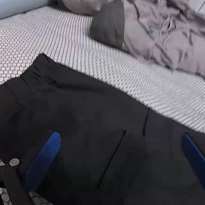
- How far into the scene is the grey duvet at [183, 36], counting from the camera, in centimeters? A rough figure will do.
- 42 centimeters
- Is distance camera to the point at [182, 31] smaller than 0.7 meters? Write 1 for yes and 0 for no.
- 1
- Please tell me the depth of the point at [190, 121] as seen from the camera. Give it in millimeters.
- 288 millimeters
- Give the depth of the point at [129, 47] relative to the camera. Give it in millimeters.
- 326 millimeters
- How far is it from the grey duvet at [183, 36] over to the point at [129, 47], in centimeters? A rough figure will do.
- 26 centimeters
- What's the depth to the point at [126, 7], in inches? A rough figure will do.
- 14 inches
